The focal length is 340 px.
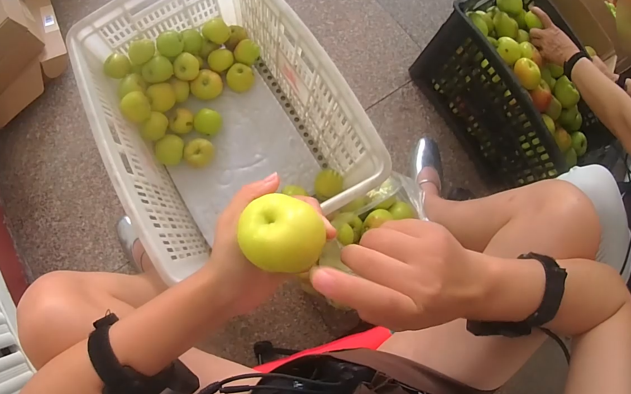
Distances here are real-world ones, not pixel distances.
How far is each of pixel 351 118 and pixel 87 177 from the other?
63.0 cm

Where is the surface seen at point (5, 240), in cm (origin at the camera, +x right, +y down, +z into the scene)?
(-78.5, 12.7, 61.0)

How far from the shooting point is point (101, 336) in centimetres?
20.4

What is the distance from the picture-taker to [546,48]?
563 mm

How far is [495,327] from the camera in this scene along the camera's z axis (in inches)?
10.24

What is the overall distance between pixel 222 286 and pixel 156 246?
274 mm

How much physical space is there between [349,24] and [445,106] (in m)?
0.327

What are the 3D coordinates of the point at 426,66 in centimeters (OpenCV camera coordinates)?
(27.9, -30.4, 75.3)

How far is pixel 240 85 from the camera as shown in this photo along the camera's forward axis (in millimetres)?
715

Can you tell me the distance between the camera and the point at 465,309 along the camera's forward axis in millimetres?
216

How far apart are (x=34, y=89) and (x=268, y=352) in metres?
0.892

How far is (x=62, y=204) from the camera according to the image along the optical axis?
0.682 metres

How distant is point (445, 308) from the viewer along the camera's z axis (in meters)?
0.201

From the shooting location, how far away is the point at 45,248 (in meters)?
0.657

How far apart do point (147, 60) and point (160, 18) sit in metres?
0.097

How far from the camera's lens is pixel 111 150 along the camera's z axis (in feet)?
1.499

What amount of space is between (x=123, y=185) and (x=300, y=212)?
352 millimetres

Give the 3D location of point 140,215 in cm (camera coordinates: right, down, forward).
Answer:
(-25.1, 2.9, 45.2)
